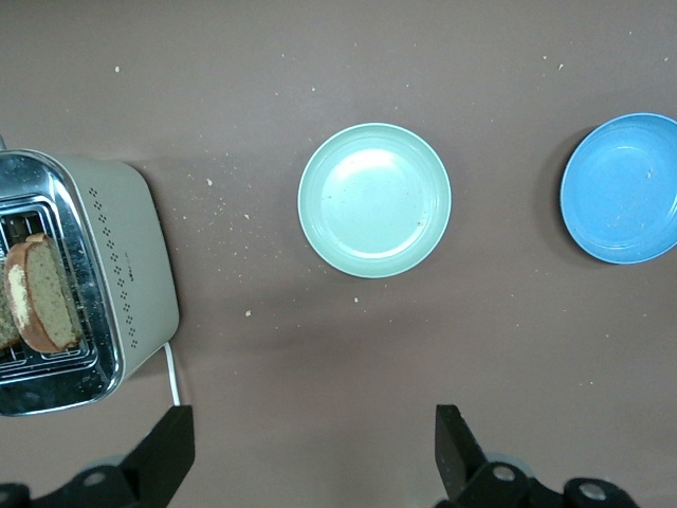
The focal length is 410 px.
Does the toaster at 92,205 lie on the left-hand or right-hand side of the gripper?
Left, no doubt.
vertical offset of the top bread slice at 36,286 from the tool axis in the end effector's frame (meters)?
It's 0.024 m up in the gripper's frame.
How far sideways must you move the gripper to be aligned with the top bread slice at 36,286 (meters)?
Estimate: 0.245 m left.
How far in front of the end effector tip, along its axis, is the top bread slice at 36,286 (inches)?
7.0 in or so.
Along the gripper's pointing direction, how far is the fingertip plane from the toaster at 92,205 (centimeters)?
Approx. 22.9 cm.
